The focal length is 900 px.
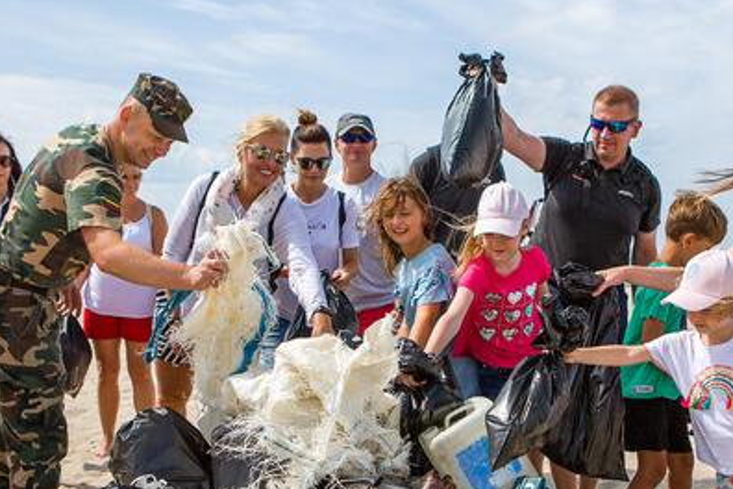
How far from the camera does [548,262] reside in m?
4.50

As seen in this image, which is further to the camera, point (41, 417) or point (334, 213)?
point (334, 213)

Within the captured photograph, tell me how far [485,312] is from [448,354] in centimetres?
26

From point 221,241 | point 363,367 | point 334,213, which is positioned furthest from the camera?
point 334,213

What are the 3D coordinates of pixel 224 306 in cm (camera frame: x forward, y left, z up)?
(383, 59, -26)

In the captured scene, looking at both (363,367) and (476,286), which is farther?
(476,286)

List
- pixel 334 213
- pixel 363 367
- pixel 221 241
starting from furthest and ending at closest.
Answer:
pixel 334 213
pixel 221 241
pixel 363 367

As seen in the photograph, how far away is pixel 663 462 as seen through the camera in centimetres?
385

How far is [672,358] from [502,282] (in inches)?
38.1

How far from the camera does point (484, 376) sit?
403 centimetres

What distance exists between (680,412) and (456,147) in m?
1.55

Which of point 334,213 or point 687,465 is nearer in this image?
point 687,465

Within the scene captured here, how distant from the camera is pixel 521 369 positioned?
3.12m

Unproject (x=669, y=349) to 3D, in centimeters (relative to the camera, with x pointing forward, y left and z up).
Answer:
(315, -109, -38)

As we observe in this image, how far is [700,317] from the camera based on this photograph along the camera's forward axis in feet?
10.0

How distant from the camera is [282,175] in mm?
4517

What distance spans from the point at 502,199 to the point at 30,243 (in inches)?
74.5

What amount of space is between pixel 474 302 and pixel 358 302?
3.70 ft

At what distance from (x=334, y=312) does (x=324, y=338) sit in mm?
902

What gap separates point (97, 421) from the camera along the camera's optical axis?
303 inches

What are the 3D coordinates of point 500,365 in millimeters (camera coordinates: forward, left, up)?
(3971, -602, -543)

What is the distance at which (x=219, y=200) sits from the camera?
443cm

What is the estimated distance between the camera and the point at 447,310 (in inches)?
152
